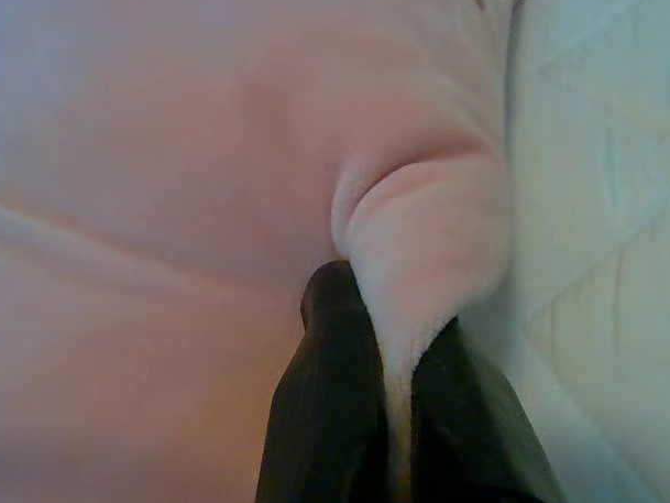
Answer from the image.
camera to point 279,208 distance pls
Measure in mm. 102 mm, roughly.
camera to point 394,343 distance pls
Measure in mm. 64 mm, roughly.
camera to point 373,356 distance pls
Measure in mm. 64 mm, roughly.
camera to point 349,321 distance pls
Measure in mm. 69 mm, roughly.
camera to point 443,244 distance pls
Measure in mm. 73 mm, roughly.
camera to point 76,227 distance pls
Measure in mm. 104 mm, roughly.
